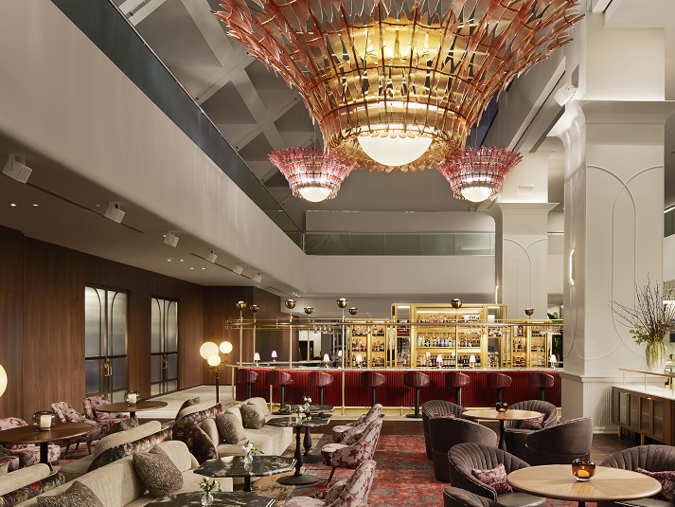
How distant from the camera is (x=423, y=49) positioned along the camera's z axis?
4.86 meters

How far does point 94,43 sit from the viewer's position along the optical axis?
21.7ft

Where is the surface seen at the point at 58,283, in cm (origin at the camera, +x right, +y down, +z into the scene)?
(-465, 54, 1170)

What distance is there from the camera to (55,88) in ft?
19.1

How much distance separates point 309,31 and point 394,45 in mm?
632

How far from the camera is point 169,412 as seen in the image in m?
14.2

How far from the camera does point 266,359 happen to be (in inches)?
852

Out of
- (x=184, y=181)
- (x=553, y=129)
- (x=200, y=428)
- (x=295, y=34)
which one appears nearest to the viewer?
(x=295, y=34)

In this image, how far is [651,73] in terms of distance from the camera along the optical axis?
9.86 meters

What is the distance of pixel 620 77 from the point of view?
9938 mm

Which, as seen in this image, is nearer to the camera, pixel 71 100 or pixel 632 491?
pixel 632 491

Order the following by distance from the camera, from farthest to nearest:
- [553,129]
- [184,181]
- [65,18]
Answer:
[553,129] > [184,181] > [65,18]

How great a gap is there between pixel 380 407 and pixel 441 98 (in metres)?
4.17

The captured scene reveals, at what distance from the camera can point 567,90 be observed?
1024cm

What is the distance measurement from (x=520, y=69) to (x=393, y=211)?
1731cm

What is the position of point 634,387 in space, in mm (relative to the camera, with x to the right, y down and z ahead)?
(4414, 1980, 9231)

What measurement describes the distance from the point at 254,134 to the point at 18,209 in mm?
10292

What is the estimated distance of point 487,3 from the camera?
15.3 ft

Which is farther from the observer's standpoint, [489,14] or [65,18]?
[65,18]

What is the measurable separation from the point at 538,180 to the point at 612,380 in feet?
26.0

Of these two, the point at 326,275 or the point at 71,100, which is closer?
the point at 71,100

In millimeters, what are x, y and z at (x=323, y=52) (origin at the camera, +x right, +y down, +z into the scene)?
(-88, -1469, 4980)

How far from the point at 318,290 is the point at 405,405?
347 inches
